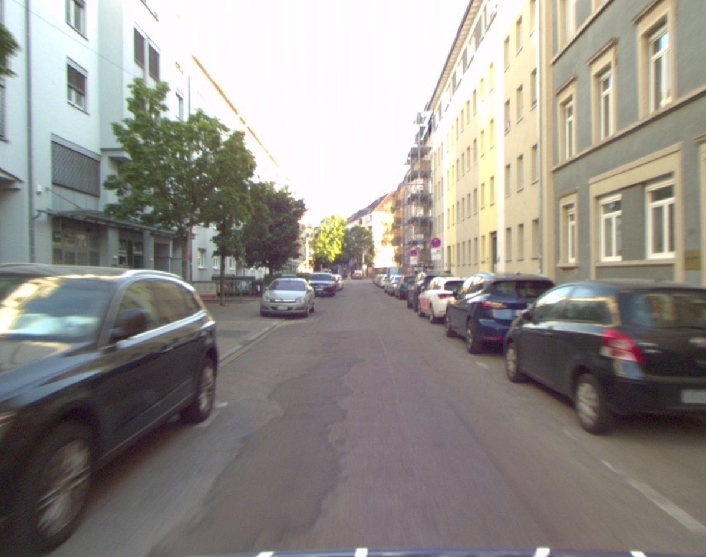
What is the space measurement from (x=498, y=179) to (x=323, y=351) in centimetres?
1595

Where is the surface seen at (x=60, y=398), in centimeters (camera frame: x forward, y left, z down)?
(334, 180, 74)

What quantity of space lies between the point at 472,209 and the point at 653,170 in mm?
18617

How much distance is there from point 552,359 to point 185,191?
14.9 m

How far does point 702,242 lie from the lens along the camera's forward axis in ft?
33.1

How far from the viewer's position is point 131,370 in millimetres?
4175

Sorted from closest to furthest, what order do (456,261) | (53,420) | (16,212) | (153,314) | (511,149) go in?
(53,420), (153,314), (16,212), (511,149), (456,261)

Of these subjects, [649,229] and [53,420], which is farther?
[649,229]

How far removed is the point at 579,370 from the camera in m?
5.12

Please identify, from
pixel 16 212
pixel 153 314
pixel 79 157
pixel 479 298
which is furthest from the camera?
pixel 79 157

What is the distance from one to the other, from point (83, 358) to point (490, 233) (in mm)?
24454

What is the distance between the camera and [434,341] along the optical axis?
1191 cm

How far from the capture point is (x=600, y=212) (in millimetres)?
14790

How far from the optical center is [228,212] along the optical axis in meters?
19.9

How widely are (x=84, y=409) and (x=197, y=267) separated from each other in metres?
31.0

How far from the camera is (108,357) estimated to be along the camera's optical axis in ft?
12.8

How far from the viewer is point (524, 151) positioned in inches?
814

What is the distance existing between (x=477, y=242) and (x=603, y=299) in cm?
2512

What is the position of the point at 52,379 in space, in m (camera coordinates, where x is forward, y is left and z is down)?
(3.38, 1.87, 0.63)

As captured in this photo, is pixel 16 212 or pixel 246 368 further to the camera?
pixel 16 212

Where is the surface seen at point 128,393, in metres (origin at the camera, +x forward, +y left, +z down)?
(4.01, 1.66, 0.85)

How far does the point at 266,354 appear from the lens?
1181 centimetres

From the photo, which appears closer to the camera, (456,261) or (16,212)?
(16,212)
